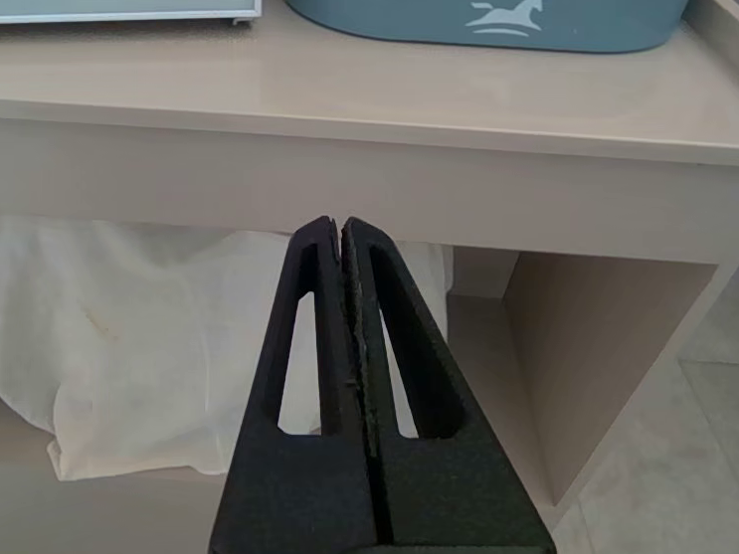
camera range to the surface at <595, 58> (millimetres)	524
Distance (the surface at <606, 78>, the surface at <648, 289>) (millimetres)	232
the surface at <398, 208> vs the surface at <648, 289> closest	surface at <398, 208>
